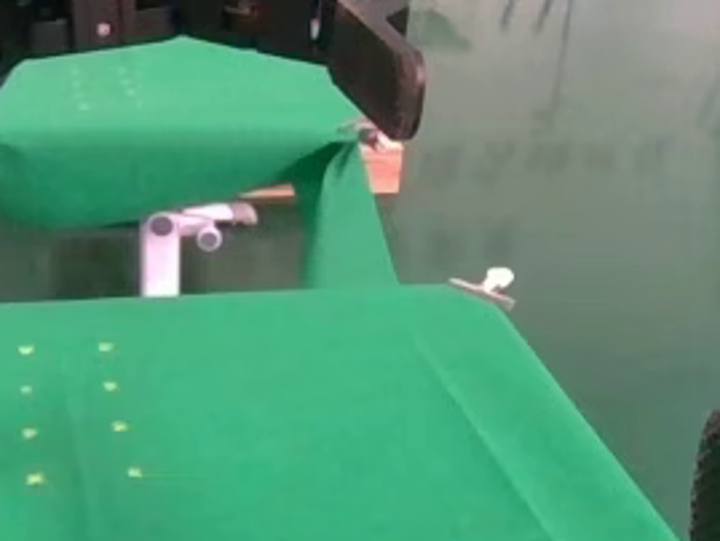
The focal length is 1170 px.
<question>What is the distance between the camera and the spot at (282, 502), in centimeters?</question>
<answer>I'd say 86.6 centimeters.</answer>
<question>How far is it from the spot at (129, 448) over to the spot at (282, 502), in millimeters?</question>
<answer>Around 137 millimeters, point to point.</answer>
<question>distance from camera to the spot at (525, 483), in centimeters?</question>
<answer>The camera is 90.4 centimeters from the spot at (525, 483).</answer>
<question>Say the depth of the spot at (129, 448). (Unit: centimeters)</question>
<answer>Maybe 91.1 centimeters.</answer>
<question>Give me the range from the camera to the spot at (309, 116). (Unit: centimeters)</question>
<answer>Its depth is about 157.0 centimeters.</answer>
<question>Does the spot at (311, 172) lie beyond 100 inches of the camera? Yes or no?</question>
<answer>no</answer>
